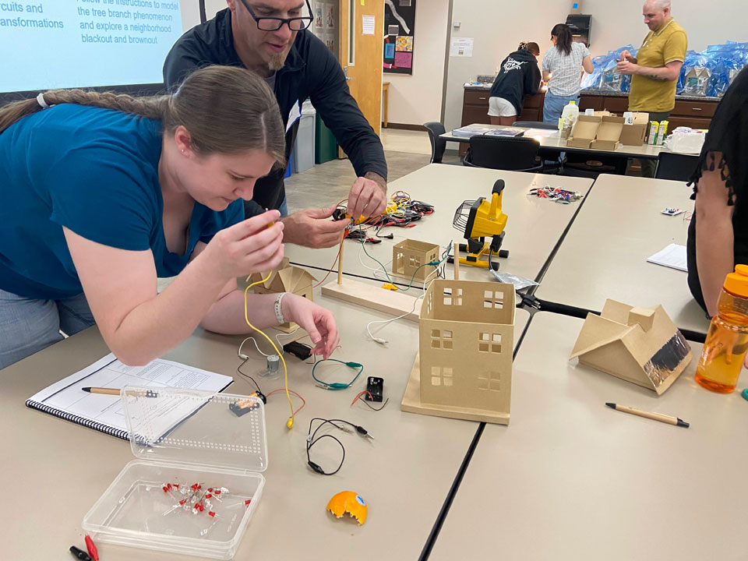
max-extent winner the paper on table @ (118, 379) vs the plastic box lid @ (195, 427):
paper on table
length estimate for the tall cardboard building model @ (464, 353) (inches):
7.4
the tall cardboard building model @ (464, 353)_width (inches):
5.1
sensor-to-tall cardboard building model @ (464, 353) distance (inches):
38.8
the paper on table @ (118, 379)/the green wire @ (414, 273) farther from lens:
green wire
